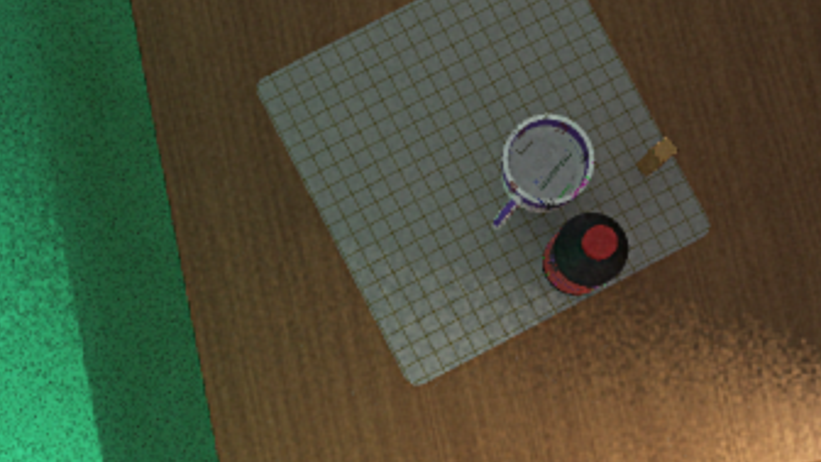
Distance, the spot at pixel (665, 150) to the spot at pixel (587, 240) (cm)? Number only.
16
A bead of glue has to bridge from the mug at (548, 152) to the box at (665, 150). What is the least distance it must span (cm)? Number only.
6
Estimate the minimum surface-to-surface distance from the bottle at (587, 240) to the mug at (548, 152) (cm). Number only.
2
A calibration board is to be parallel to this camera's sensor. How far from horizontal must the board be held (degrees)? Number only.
8
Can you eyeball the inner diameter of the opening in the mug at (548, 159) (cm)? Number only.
8
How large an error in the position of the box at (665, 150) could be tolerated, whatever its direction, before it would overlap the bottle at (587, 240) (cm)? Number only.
8
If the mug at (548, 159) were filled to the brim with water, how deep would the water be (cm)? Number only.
7
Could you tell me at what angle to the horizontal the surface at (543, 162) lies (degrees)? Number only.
0
